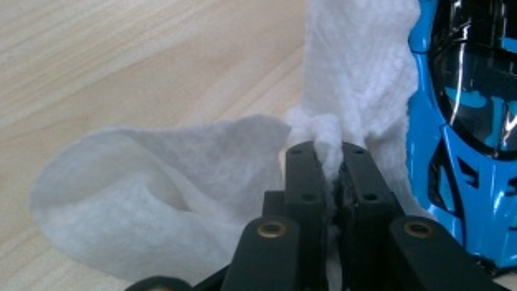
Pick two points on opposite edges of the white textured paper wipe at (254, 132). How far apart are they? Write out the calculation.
Physical size: about 12.1 cm
Edges: (31, 207), (415, 79)
Size in the image = sqrt((415 - 31)^2 + (207 - 79)^2) = 405 px
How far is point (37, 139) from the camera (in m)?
0.119
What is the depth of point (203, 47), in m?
0.139
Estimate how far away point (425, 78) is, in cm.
11.1
